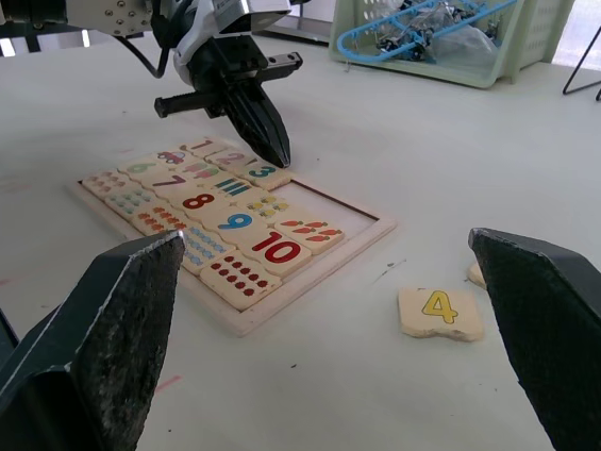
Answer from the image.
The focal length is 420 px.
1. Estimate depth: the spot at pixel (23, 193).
287 mm
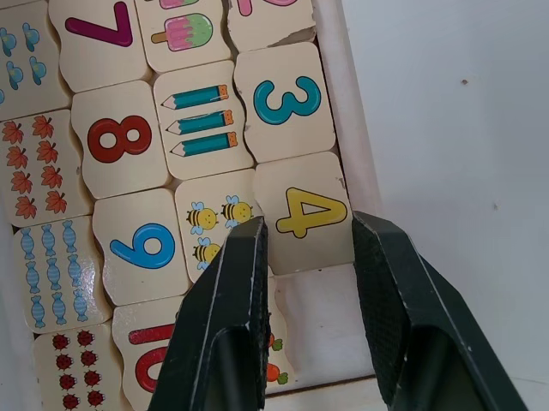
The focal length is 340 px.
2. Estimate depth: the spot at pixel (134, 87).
108 mm
